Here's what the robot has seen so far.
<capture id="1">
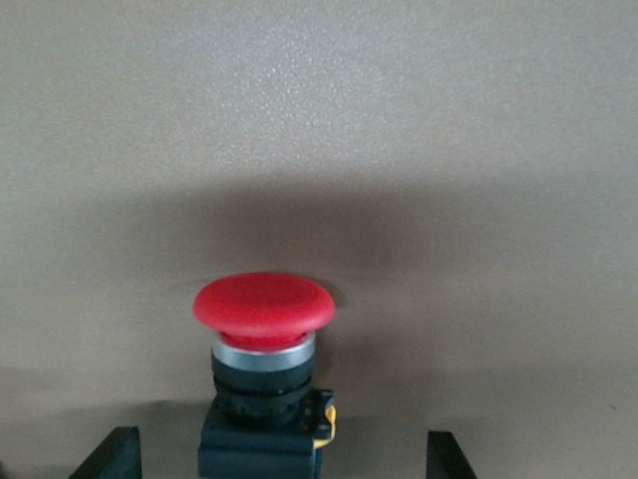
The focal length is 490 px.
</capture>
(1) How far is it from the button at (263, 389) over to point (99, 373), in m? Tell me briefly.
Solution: Around 0.064 metres.
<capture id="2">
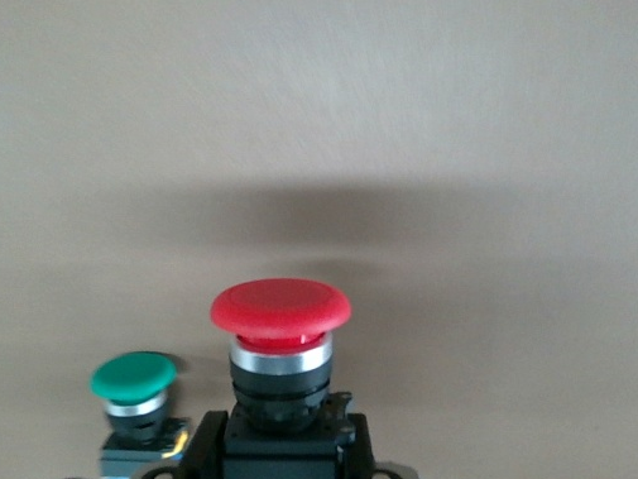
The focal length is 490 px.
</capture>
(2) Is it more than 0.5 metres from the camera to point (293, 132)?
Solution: No.
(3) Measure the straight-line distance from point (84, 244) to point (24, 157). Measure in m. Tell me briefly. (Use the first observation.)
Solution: Approximately 0.031 metres.
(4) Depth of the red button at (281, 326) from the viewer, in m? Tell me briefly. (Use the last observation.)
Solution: 0.129 metres, roughly.
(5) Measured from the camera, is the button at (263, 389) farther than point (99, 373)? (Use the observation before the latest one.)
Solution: No.
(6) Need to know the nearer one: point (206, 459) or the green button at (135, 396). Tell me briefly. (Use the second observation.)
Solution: Point (206, 459).
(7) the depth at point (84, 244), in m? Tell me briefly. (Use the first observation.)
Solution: Depth: 0.153 metres.
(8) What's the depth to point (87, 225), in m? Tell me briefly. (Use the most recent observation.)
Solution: 0.239 metres from the camera.
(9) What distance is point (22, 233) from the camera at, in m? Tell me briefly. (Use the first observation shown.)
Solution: It's roughly 0.153 metres from the lens.
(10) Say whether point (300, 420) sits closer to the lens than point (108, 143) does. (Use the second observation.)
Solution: Yes.
